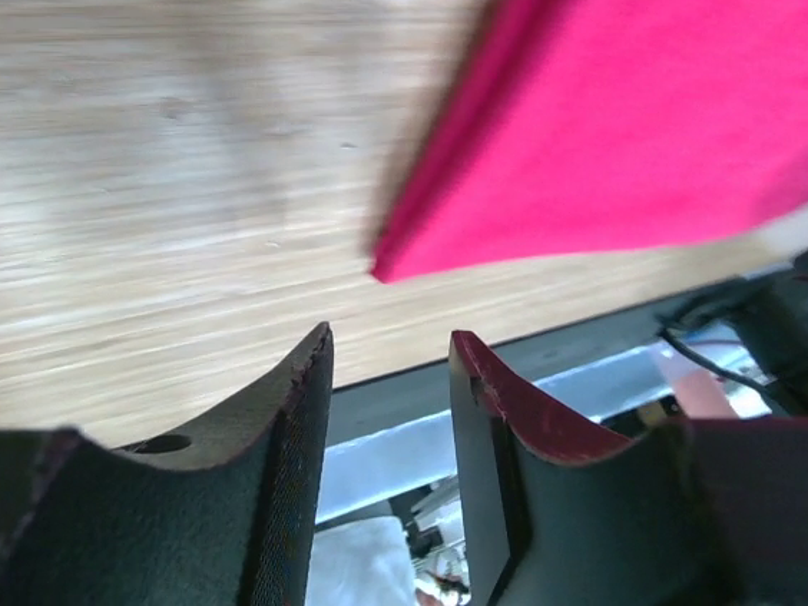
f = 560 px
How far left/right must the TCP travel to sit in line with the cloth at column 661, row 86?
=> 7.5 cm right
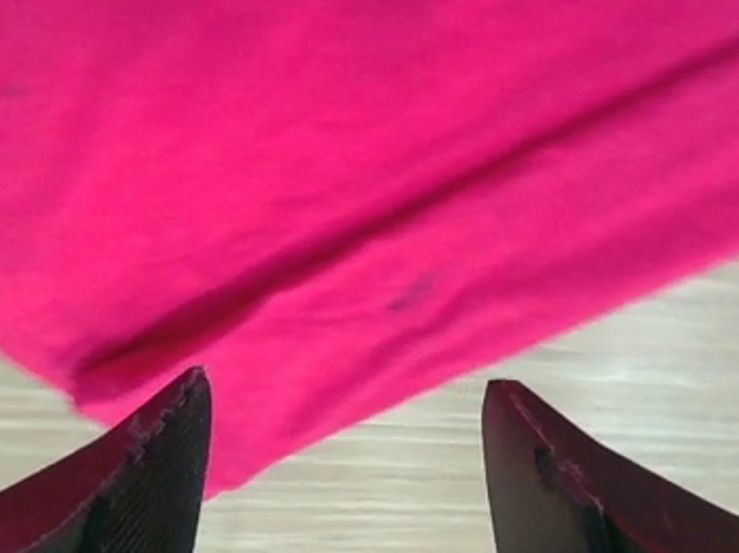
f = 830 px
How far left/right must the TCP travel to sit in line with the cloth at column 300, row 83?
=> 1.4 cm left
